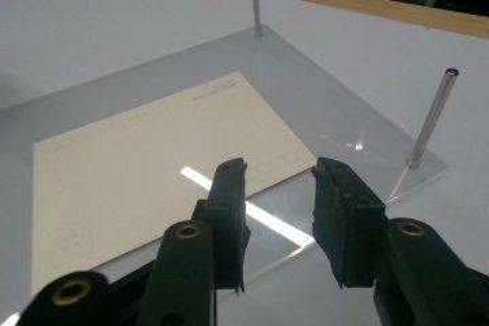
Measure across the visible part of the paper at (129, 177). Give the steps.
True size ≈ 18.6 cm
Edge pixels: (34, 218), (276, 114)
Size in the image = √((276 − 34)² + (218 − 114)²) = 263 px
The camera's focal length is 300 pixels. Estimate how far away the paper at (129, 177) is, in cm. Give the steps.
Depth = focal length × true size ÷ size in the image = 300 × 18.6 ÷ 263 = 21.2 cm
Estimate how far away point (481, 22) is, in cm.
35.1
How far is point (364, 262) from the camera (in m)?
0.07
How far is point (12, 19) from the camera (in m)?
0.41
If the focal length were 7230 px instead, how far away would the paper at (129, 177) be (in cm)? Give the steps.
Depth = focal length × true size ÷ size in the image = 7230 × 18.6 ÷ 263 = 511.3 cm
